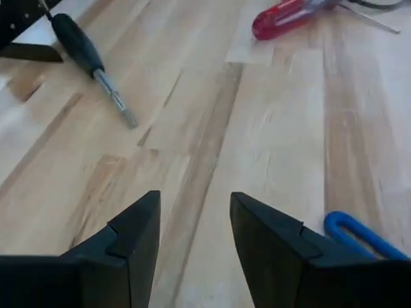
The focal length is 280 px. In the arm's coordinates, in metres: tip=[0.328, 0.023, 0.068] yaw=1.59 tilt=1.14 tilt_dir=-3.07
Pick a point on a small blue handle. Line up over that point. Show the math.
Small blue handle: at (358, 232)
Where the gripper would land: (202, 268)
Gap right in the image ≈ 0.086 m
Gap up in the image ≈ 0.013 m
Image right, in the arm's axes = (cos(yaw), sin(yaw)) = (cos(1.59), sin(1.59)) = (-0.019, 1.000)
Image up, in the arm's axes = (-sin(yaw), cos(yaw)) = (-1.000, -0.019)
Move = gap right × image right + gap up × image up = 0.086 × (-0.019, 1.000) + 0.013 × (-1.000, -0.019) = (-0.015, 0.086) m
New position = tip + move = (0.328, 0.023) + (-0.015, 0.086) = (0.313, 0.109) m
Length of the move = √((-0.015)² + 0.086²) = 0.087 m
Lined up to begin with (within 0.02 m)? 0.087 ≥ 0.02, so no
